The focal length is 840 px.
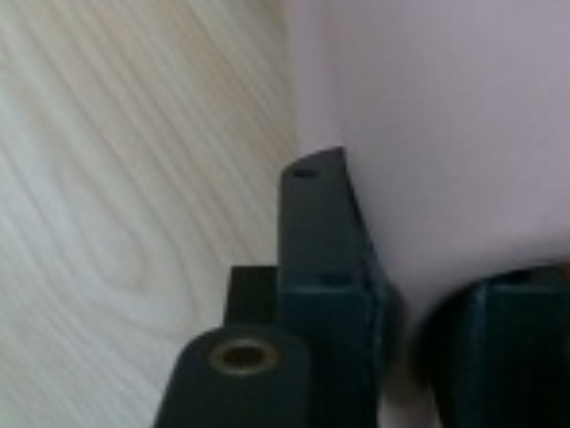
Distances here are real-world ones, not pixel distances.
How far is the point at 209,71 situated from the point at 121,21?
0.072ft

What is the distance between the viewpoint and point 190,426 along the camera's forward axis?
6.5 cm

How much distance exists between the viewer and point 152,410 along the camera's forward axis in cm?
16.6

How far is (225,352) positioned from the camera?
75 mm

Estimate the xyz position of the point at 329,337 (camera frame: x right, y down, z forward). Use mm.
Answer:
(4, 12, 80)

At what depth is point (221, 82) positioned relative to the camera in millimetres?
171

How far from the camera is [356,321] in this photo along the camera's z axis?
0.261 ft

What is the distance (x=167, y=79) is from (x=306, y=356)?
0.360 ft

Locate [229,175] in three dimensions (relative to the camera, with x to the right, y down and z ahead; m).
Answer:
(-0.011, -0.008, 0.169)

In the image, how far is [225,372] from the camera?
72mm

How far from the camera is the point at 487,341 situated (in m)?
0.080

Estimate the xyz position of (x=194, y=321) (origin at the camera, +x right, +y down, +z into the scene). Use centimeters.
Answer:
(-1.8, 2.1, 16.7)

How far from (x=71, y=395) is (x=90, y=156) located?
4.7 cm

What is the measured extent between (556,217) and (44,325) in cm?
11.6

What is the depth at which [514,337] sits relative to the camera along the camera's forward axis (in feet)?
0.262

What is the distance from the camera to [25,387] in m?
0.168
